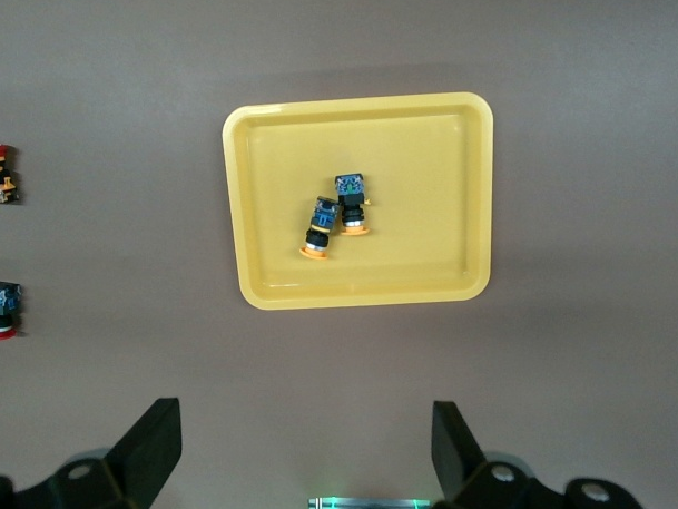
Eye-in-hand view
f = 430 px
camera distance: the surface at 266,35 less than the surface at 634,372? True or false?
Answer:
true
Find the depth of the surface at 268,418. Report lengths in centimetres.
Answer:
65.7cm from the camera.
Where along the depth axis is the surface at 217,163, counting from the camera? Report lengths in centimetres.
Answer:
Roughly 57.1cm.
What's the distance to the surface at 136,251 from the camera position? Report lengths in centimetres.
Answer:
It's 60.2cm away.
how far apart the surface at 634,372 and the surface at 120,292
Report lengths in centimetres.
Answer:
Approximately 75.4cm.
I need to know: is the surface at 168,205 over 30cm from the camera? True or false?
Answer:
true
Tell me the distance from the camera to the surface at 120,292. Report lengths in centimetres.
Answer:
About 61.7cm.
